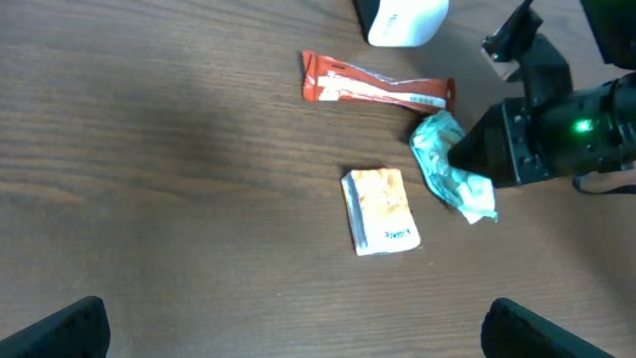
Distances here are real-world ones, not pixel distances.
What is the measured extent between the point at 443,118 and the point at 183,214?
27.2cm

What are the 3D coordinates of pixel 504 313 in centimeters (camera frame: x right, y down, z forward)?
(4.1, 3.0, 8.9)

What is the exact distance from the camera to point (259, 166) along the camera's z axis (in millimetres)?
353

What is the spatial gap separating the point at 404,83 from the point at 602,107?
7.56 inches

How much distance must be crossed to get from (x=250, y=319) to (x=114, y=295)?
4.01 inches

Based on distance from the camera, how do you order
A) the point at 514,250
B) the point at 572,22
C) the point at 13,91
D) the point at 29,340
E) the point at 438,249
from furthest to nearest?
the point at 572,22 → the point at 514,250 → the point at 438,249 → the point at 13,91 → the point at 29,340

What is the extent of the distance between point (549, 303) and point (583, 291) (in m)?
0.051

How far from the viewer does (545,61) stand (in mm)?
310

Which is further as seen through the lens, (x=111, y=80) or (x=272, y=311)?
(x=111, y=80)

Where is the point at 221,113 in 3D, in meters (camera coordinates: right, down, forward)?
(-0.090, -0.061, 0.361)

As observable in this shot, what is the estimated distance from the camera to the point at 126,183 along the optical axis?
1.013 ft

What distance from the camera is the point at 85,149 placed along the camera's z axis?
1.007 feet

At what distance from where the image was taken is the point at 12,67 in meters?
0.312

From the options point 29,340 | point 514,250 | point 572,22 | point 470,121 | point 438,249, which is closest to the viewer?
point 29,340

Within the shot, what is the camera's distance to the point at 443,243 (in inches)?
15.35

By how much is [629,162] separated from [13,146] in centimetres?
43.8

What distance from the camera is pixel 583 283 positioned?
429 millimetres

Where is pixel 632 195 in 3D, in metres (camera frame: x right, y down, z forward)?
(0.391, 0.021, 0.509)

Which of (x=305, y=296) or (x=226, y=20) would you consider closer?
(x=305, y=296)

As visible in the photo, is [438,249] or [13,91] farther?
[438,249]

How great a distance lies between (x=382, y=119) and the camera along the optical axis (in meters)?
0.422

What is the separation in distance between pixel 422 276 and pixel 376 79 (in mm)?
199

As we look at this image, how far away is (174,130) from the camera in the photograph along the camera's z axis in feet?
1.112
